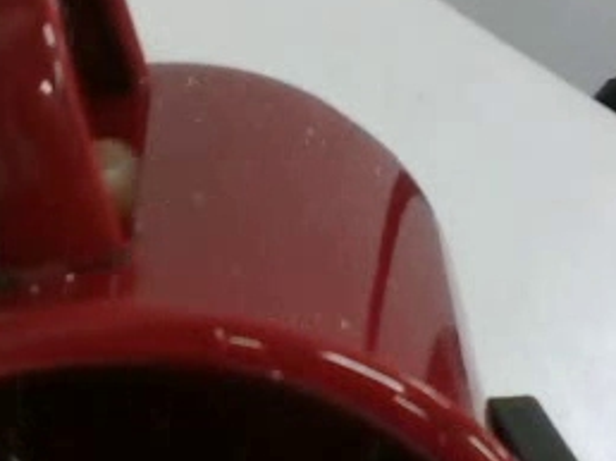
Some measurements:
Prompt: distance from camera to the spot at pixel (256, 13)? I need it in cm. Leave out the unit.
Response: 51.7

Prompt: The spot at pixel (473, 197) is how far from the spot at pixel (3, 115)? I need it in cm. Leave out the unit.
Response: 37.6

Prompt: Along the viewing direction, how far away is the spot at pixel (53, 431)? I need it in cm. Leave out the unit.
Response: 21.4

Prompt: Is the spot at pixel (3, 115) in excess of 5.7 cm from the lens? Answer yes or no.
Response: yes

